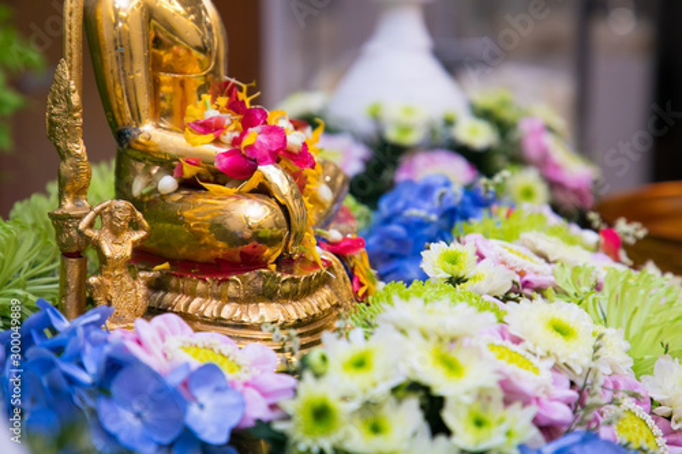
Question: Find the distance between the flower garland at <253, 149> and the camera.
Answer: 62.1 centimetres

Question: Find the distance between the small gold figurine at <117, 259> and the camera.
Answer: 58.7 centimetres

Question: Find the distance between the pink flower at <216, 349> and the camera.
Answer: 54.6 centimetres

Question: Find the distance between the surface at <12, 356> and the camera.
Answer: 54.3 centimetres

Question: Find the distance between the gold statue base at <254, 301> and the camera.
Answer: 60.6 centimetres

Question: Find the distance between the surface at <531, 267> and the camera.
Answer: 65.8 centimetres

